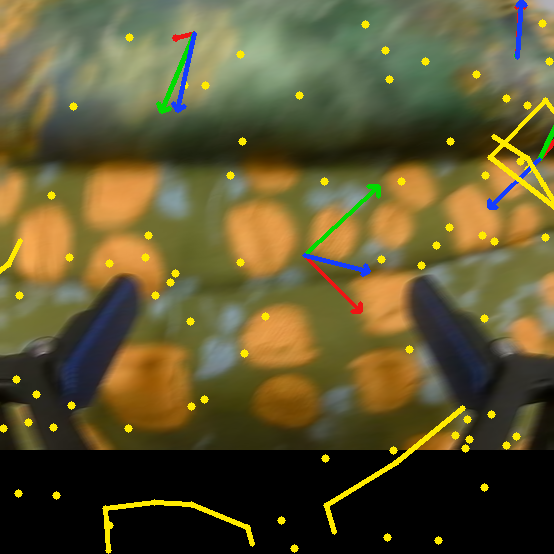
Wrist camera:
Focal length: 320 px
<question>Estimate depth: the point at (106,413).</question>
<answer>Depth: 0.122 m.</answer>
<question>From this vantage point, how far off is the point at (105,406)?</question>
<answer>I'd say 0.125 m.</answer>
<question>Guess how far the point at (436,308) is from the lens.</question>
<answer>0.092 m from the camera.</answer>
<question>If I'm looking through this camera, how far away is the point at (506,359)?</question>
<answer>Maybe 0.064 m.</answer>
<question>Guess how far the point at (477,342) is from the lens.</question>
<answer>The point at (477,342) sits about 0.073 m away.</answer>
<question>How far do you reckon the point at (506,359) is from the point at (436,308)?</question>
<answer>About 0.031 m, straight-line.</answer>
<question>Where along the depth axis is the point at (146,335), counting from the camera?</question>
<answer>I'd say 0.148 m.</answer>
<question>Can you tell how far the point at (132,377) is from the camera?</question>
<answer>The camera is 0.135 m from the point at (132,377).</answer>
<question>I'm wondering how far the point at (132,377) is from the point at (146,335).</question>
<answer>roughly 0.024 m</answer>
